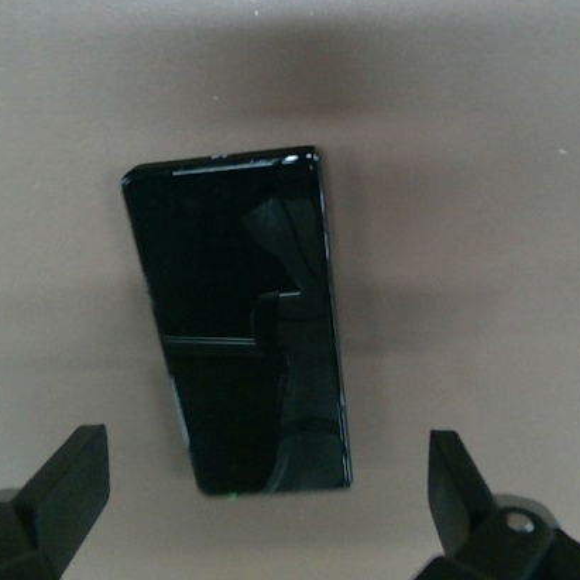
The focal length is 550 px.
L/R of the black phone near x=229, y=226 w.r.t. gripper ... left
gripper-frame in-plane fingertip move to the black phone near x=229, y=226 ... 18 mm left / 61 mm up
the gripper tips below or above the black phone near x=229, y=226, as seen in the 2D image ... below
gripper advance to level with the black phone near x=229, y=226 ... 43 mm
